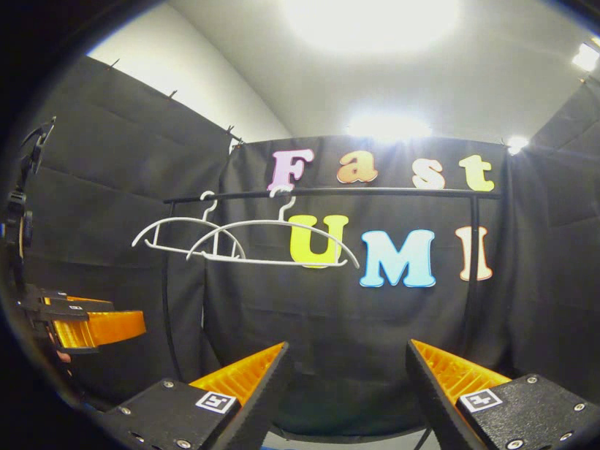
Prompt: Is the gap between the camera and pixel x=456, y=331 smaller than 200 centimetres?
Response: yes

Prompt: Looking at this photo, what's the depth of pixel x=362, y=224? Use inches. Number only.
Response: 44.8

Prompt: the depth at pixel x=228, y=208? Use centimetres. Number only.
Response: 140.3

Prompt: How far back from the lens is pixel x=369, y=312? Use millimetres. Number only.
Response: 988

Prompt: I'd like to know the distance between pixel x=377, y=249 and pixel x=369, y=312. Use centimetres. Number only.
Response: 34.3

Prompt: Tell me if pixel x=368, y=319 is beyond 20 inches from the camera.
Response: yes

